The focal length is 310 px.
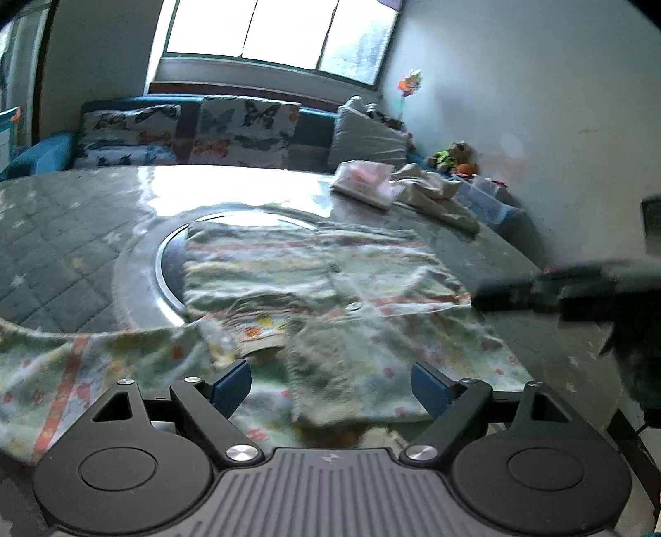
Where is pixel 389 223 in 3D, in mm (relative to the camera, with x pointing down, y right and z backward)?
(-116, 99, -518)

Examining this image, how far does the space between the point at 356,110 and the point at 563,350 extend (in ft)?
6.714

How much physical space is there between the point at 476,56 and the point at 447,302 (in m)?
2.352

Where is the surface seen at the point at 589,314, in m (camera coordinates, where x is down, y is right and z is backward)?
(0.012, 0.133, -0.117)

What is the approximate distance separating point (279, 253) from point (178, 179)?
0.908 ft

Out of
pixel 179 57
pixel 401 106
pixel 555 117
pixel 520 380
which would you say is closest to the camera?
pixel 520 380

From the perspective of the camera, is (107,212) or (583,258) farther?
(583,258)

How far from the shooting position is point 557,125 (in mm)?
1253

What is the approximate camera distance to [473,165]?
71.90 inches

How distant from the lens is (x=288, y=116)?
1660 mm

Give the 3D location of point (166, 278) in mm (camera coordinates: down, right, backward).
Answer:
(-12, -160, -265)

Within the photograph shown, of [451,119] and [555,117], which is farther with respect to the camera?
[451,119]

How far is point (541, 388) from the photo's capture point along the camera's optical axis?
83mm

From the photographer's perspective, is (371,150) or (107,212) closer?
(107,212)

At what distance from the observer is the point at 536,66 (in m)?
1.237

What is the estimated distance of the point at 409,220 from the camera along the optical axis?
0.558 m

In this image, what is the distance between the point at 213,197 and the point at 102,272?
0.231m

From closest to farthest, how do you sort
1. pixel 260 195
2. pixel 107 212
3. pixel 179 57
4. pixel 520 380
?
1. pixel 520 380
2. pixel 107 212
3. pixel 260 195
4. pixel 179 57

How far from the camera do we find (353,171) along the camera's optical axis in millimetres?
566

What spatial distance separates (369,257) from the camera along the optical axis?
39.0cm

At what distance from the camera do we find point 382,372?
8.73 inches

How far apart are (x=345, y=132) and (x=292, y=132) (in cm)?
37.5

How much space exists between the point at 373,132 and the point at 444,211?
63.28 inches
